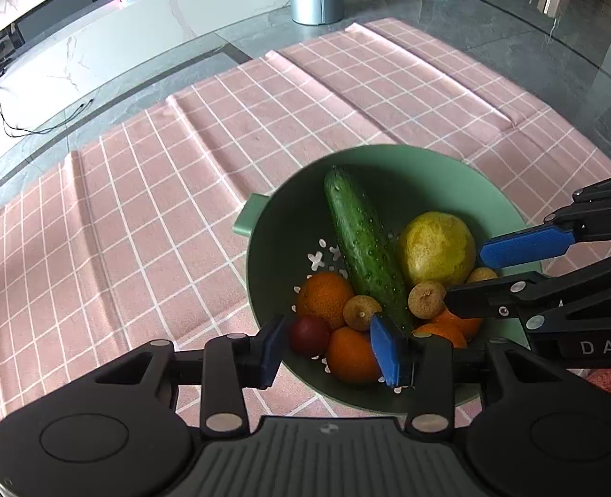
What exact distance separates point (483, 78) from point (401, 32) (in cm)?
18.1

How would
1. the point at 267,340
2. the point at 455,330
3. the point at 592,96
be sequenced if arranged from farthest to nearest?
the point at 592,96 > the point at 455,330 > the point at 267,340

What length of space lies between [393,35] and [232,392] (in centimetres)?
61.7

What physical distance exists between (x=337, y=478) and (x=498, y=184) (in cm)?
36.6

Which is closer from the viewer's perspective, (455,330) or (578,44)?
(455,330)

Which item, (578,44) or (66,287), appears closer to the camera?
(66,287)

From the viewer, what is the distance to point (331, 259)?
0.992 feet

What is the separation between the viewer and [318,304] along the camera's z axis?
0.24 meters

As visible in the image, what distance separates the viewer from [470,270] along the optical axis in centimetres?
24.5

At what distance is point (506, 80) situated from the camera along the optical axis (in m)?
0.44

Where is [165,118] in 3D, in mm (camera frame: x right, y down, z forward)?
(-193, -175, 429)

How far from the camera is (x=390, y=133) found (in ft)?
1.24

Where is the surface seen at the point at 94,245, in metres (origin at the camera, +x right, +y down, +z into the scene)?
(-0.228, -0.001, 0.329)

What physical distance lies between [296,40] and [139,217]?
1.27 metres

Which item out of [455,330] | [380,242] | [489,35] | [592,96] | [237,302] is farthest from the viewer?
[489,35]

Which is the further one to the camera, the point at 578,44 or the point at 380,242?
the point at 578,44

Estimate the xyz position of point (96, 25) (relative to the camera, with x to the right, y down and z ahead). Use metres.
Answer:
(-0.897, -0.913, 1.051)

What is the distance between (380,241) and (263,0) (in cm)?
172.3

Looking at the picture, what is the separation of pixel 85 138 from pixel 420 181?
128.8 centimetres

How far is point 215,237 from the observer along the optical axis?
0.32m

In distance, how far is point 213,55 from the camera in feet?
4.20

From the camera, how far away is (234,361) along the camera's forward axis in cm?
9.0

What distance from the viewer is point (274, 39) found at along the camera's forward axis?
1.31m
